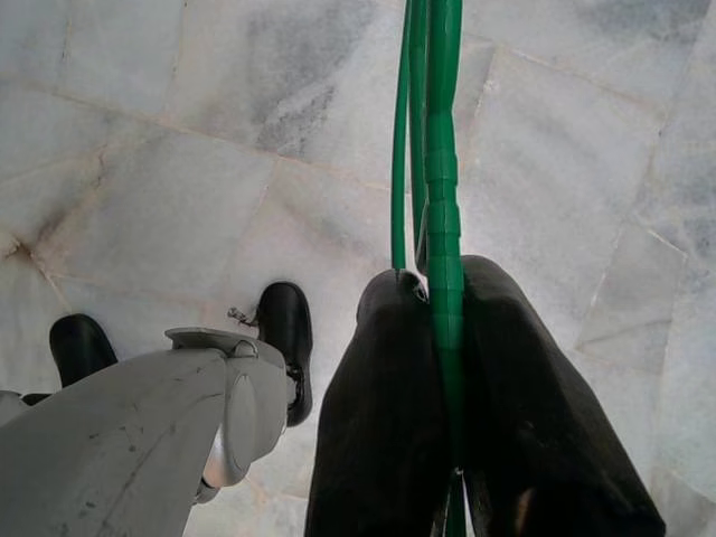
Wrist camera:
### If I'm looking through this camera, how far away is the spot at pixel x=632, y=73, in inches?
Roughly 26.5 inches

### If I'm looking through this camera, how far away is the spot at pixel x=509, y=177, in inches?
Roughly 25.8 inches

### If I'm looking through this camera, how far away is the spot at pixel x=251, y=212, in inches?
Roughly 24.8 inches

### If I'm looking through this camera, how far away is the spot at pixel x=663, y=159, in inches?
Roughly 26.7 inches

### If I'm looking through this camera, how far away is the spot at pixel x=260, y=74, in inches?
Roughly 24.5 inches

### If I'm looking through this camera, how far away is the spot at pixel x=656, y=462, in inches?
Roughly 27.1 inches

